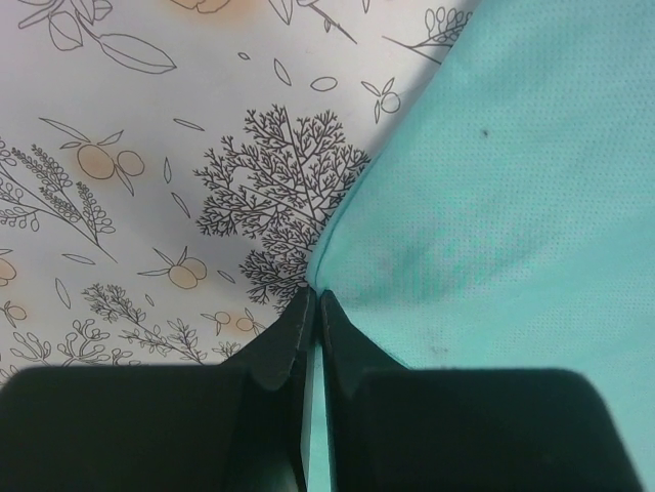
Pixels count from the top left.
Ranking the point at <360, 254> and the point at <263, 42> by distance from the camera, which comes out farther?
point at <360, 254>
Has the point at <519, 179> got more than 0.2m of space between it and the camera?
No.
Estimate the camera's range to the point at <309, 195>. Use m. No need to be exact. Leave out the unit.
0.13
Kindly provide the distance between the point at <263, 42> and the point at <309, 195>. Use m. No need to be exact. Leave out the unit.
0.05
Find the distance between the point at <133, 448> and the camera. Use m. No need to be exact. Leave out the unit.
0.03
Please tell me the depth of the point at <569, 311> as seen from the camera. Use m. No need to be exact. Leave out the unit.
0.15
